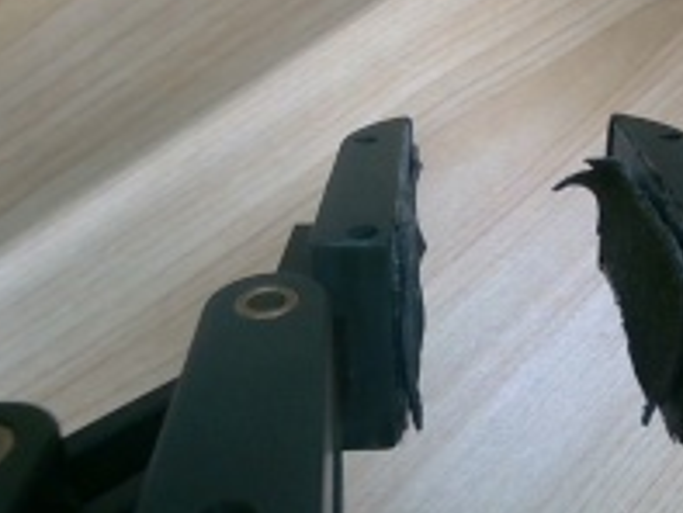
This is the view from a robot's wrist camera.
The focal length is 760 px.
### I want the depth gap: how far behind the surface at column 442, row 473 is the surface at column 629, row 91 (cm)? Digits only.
2.6

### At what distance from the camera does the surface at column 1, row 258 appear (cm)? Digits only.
15.0

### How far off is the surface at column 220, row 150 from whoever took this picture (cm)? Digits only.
16.2

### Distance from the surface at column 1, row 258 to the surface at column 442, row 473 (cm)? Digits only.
9.5

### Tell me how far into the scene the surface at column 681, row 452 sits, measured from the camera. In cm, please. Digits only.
17.2

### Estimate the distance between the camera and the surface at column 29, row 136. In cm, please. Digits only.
15.5

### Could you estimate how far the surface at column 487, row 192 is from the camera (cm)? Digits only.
17.3

